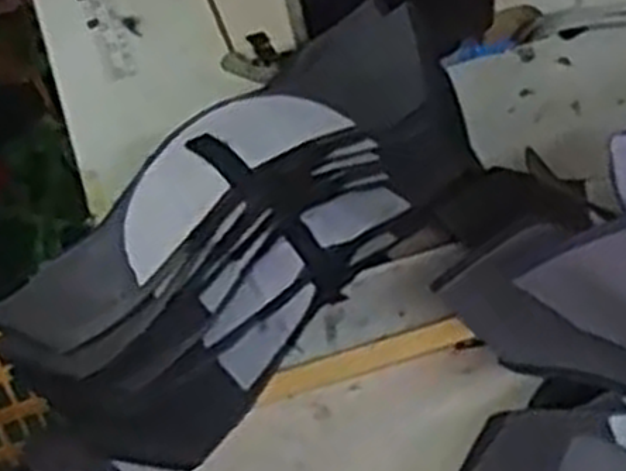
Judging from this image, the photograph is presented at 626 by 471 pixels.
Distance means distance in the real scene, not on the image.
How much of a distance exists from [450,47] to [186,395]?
0.333m

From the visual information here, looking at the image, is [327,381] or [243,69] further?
[243,69]

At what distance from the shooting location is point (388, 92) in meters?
0.665

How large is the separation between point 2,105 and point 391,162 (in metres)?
1.271

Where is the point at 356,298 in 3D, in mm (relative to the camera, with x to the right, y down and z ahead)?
(26, 38, 679)

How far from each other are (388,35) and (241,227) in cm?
16.3

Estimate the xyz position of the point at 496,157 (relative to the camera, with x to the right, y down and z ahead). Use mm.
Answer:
(122, -53, 740)

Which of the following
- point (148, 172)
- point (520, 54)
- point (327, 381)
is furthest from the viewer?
point (520, 54)

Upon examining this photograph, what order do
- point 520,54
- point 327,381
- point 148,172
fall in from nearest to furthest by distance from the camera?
1. point 148,172
2. point 327,381
3. point 520,54

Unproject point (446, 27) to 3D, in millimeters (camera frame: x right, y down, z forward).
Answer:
(91, -142, 748)

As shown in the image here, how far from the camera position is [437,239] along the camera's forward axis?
710 mm

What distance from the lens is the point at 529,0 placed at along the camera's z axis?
81.0 cm

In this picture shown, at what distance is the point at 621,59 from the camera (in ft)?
2.543

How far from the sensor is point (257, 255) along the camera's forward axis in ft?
2.018

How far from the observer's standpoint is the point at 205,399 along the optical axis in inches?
24.48

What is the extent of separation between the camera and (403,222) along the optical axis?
2.295 feet

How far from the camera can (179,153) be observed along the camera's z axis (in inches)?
24.20

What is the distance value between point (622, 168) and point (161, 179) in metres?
0.251

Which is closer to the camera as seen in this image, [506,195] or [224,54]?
[506,195]

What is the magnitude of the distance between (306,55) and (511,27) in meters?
0.189

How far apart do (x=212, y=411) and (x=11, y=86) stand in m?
1.329

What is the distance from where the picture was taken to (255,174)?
0.602 m

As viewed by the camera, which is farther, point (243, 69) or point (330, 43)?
point (243, 69)
